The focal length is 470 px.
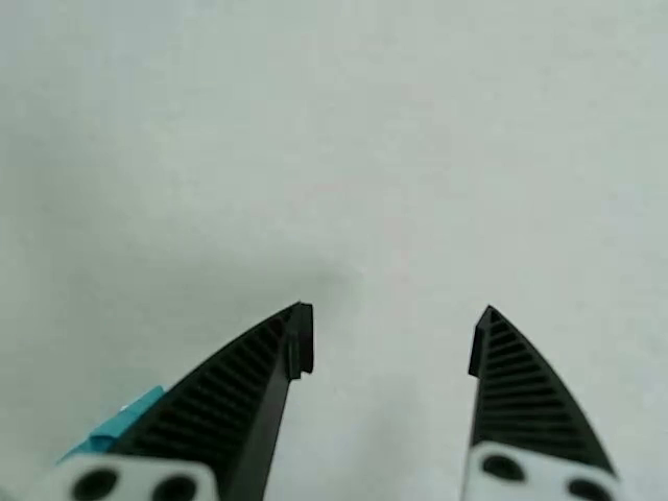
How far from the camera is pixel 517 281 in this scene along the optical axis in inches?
6.87

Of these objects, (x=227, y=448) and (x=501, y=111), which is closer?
(x=227, y=448)

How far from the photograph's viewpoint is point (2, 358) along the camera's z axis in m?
0.210

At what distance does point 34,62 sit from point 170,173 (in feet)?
0.246

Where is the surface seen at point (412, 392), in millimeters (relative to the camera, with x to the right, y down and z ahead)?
(31, 56, 184)

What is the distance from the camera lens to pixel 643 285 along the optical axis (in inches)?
6.61

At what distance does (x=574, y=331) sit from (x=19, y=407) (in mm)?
236

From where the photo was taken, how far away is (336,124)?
0.588 ft

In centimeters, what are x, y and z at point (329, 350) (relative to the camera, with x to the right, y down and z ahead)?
(-0.2, 4.0, 18.8)

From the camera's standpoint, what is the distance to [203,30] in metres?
0.184

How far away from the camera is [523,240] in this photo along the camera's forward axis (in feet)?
0.567

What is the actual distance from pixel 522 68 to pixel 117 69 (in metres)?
0.156

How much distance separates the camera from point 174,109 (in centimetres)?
18.8

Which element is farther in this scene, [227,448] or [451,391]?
[451,391]

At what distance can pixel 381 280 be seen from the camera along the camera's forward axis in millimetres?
182

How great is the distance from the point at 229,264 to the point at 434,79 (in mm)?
106

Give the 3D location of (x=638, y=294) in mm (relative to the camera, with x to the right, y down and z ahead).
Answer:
(108, 16, 168)

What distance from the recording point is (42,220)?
20.1 cm

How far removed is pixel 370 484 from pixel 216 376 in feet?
0.392

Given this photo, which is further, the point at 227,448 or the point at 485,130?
the point at 485,130

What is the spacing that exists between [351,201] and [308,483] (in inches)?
4.58
